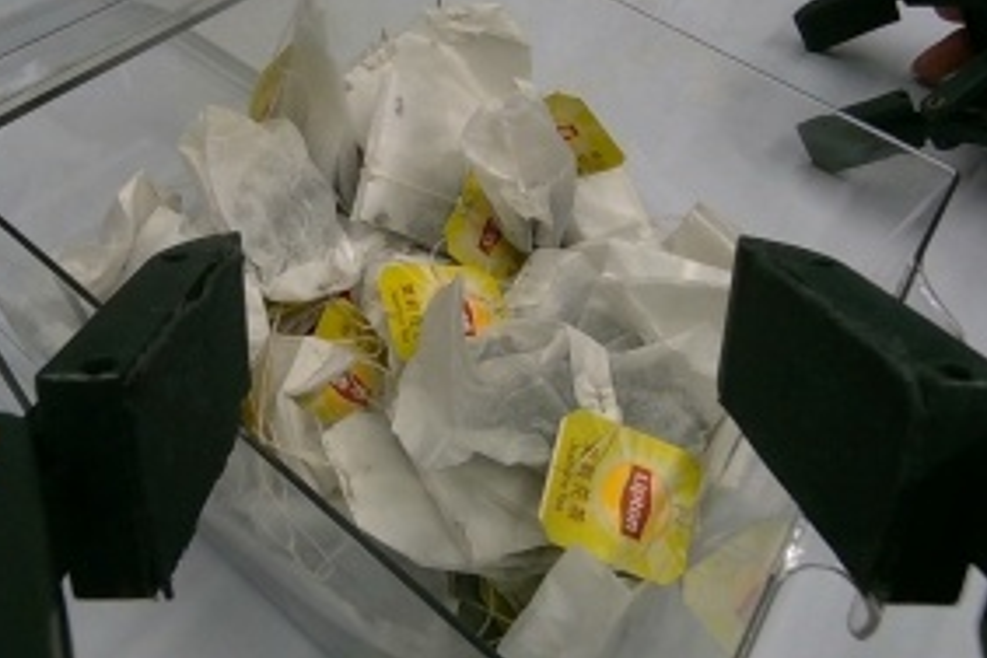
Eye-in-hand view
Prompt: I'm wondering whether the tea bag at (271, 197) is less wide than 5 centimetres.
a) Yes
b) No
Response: a

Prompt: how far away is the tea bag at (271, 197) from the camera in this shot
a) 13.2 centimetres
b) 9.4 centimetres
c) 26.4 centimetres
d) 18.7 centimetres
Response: d

